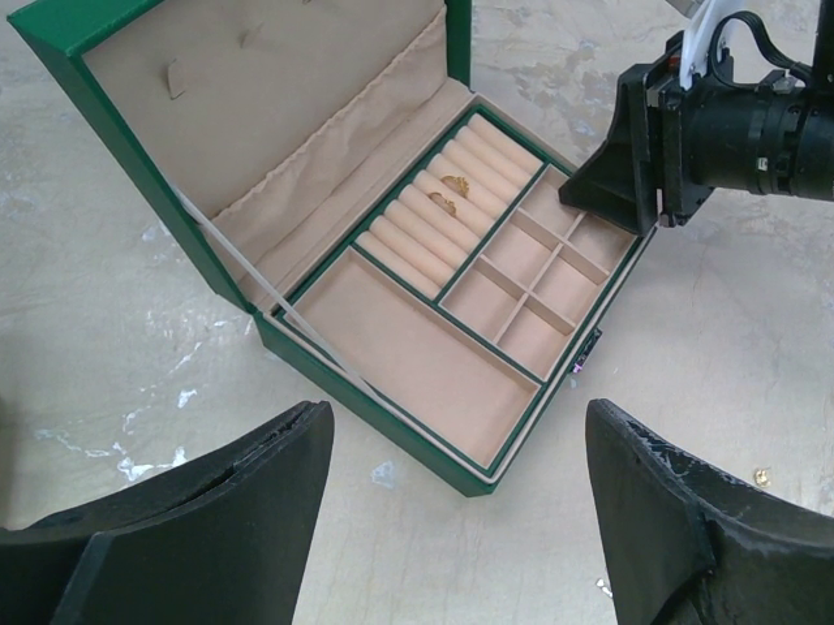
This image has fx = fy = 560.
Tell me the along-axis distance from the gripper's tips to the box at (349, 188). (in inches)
About 8.7 in along the axis.
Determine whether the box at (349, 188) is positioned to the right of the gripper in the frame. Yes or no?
no
